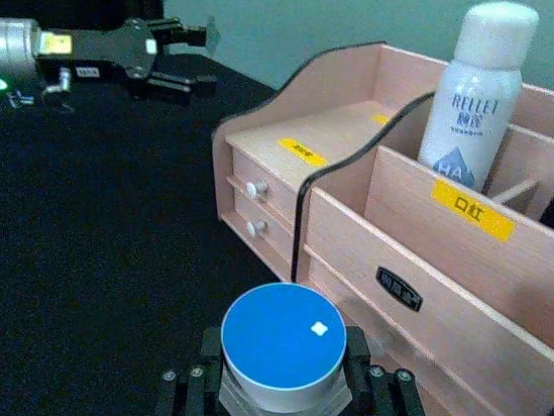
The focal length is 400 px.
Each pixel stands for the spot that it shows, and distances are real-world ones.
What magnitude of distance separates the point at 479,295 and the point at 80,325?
0.855 ft

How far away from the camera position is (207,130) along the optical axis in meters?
0.533

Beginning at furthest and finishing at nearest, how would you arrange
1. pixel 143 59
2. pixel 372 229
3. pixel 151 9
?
pixel 151 9 > pixel 143 59 > pixel 372 229

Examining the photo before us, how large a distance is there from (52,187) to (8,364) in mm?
213

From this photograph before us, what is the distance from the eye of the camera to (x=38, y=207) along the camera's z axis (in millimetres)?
375

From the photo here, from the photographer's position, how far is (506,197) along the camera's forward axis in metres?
0.234

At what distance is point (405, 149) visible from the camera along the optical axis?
294 mm

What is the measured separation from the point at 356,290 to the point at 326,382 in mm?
109

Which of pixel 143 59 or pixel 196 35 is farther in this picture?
pixel 196 35

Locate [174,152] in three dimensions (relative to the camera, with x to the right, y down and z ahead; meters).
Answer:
(-0.125, -0.067, 0.479)

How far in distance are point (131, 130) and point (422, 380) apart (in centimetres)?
45.3

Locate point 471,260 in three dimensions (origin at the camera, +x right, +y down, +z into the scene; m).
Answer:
(0.115, 0.031, 0.237)

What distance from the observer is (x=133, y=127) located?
1.742 feet

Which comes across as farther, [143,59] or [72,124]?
[72,124]

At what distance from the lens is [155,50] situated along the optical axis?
0.355 metres

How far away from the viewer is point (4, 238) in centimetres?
33.6

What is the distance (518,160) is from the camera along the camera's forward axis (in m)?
0.257

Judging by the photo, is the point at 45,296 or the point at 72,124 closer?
the point at 45,296

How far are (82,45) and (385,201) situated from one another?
28.7 centimetres

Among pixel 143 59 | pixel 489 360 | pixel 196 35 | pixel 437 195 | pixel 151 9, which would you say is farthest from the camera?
pixel 151 9

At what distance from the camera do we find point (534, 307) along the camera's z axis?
21.4 centimetres

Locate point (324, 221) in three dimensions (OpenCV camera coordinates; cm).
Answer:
(3.0, 0.9, 25.3)

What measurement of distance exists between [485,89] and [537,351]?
0.445ft
